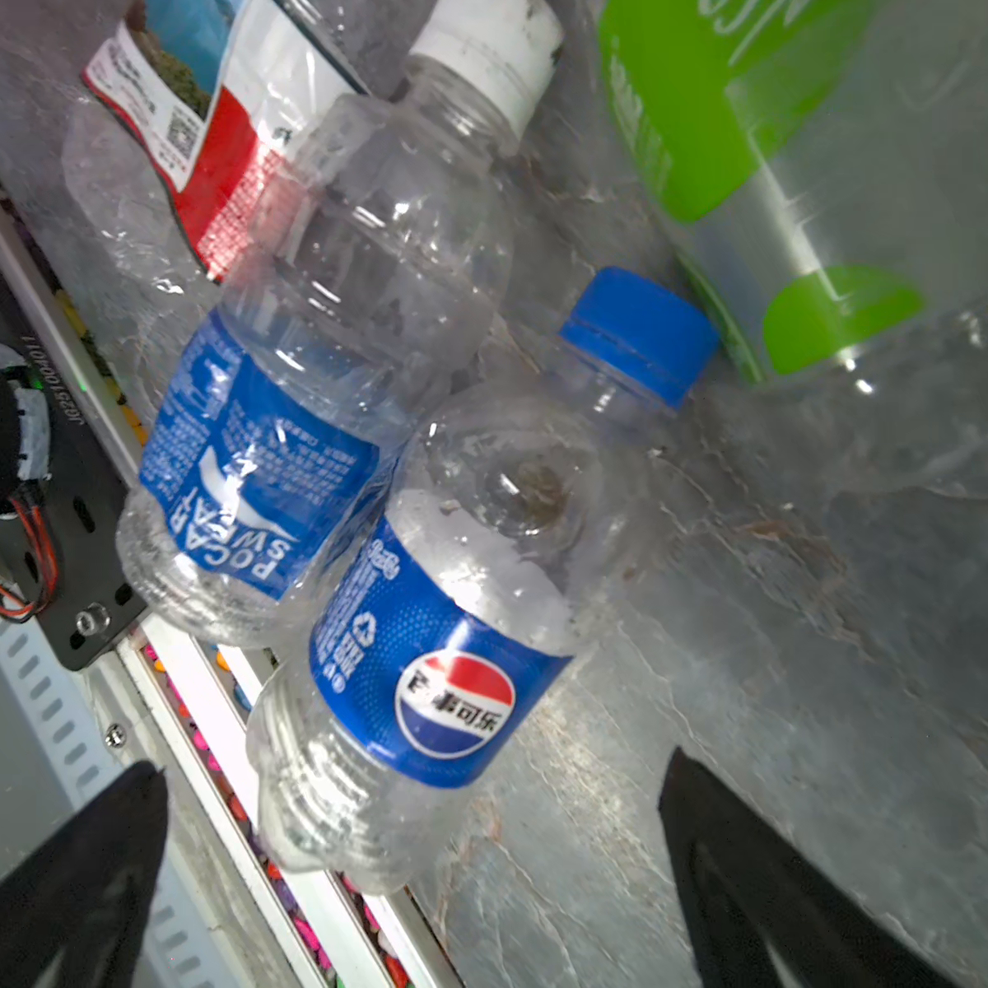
> Listing them right to left as the camera sees them, which should I name first, the crumpled Pocari Sweat bottle at column 266, row 478 or the blue-capped Pepsi bottle at column 436, row 668?
The blue-capped Pepsi bottle
> If the crumpled Pocari Sweat bottle at column 266, row 478's image x-coordinate (increasing rightward) were mistakenly reported using the blue-capped Pepsi bottle at column 436, row 668's, would the value be too small or too large?
Too large
